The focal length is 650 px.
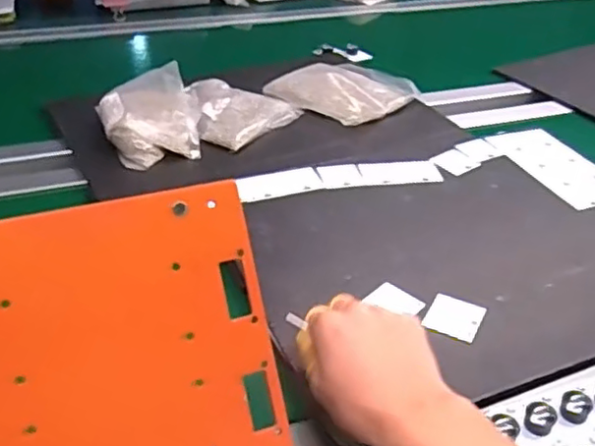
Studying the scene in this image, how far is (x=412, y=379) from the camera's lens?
377mm

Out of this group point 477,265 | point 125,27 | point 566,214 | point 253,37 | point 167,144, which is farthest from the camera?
point 253,37

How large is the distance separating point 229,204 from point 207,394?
0.099 meters

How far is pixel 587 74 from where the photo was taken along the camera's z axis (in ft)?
3.403

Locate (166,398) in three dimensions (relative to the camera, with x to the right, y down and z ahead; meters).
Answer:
(-0.066, 0.088, 0.327)

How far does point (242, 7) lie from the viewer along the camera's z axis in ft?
4.404

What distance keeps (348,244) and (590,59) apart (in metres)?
0.689

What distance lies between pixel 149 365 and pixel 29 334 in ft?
0.193

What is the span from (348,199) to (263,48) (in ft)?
2.492

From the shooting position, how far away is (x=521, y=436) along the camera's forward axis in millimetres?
468

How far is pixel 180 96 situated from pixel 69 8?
57.2cm

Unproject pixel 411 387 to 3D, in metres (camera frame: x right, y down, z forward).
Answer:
(0.066, 0.096, 0.374)

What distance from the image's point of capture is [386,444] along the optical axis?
368mm

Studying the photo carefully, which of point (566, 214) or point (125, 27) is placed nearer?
point (566, 214)

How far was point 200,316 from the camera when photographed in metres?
0.334

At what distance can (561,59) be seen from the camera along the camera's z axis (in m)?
1.083

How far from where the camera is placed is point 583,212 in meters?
0.707

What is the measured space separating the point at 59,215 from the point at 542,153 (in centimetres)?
65.1

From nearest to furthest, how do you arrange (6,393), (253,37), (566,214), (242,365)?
(6,393) → (242,365) → (566,214) → (253,37)

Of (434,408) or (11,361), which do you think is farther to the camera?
(434,408)

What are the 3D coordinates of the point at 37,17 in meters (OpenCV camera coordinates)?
(-0.492, -0.391, 1.237)

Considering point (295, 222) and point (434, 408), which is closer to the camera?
point (434, 408)

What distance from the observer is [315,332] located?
1.425 feet
